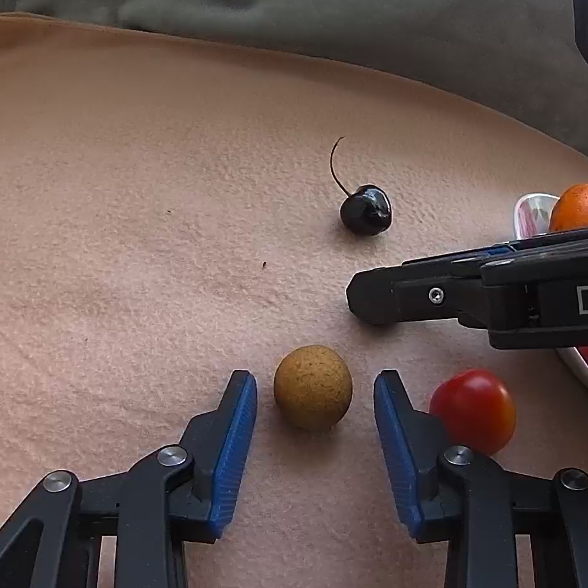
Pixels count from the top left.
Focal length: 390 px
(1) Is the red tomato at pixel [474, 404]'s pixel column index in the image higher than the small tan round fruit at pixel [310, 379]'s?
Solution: yes
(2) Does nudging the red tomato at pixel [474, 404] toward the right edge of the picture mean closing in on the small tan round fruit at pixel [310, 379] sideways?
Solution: no
